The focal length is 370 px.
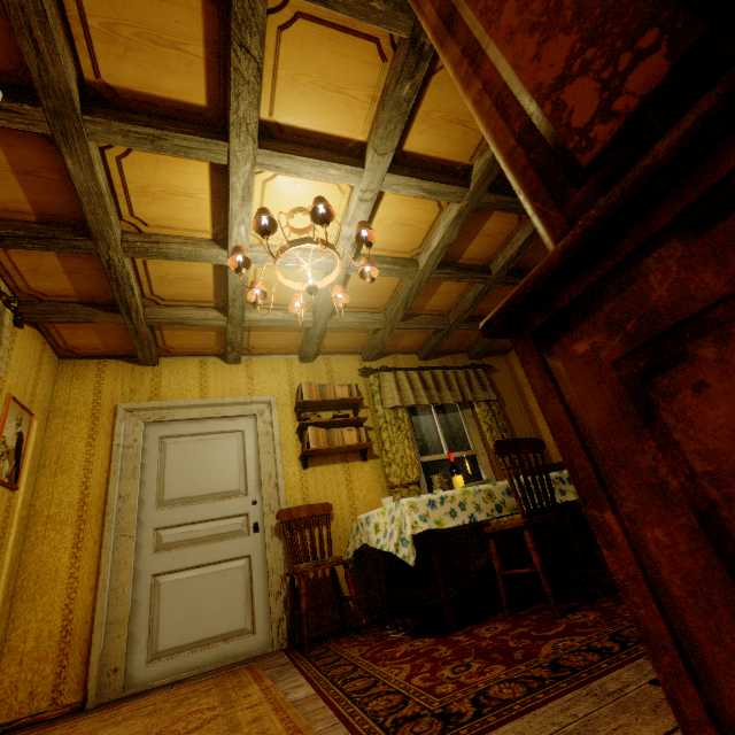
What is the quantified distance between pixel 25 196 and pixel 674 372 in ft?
10.7

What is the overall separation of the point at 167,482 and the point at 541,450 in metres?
3.36

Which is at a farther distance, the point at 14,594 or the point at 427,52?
the point at 14,594

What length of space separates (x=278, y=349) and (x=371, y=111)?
2783mm

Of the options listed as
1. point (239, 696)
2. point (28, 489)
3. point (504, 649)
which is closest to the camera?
point (504, 649)

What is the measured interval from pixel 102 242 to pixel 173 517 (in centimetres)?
241

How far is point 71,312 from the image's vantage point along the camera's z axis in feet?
10.1

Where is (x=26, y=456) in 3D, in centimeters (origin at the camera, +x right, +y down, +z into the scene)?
(-282, 74, 304)

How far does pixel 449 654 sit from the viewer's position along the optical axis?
200 cm

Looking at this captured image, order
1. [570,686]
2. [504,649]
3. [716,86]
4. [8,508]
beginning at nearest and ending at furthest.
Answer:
[716,86], [570,686], [504,649], [8,508]

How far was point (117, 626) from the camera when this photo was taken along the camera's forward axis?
114 inches

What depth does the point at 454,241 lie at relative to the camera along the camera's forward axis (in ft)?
11.1

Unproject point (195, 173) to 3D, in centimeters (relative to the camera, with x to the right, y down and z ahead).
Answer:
(-110, -124, 235)

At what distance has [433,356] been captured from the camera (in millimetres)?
5301

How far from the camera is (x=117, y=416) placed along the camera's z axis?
140 inches

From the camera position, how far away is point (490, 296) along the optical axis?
432cm

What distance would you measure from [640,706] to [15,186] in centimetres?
380

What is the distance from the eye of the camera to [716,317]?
0.42 m

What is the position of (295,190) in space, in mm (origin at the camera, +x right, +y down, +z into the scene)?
(-507, -1252, 2594)

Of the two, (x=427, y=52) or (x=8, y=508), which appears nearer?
(x=427, y=52)

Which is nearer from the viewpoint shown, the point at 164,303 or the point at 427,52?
the point at 427,52

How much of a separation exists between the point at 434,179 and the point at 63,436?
391cm

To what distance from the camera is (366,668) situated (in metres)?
2.07
